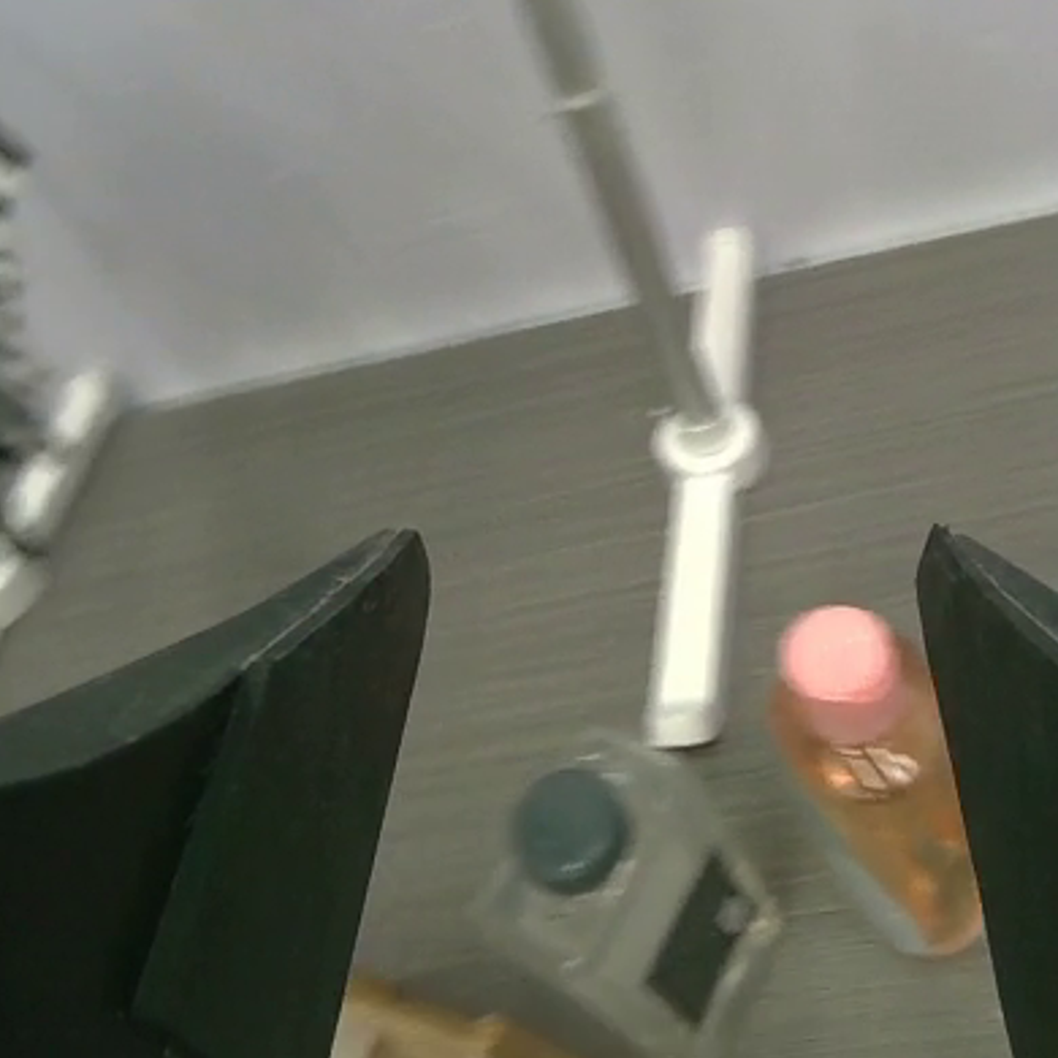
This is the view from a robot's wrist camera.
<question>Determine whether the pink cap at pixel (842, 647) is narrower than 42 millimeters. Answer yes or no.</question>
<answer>Yes</answer>
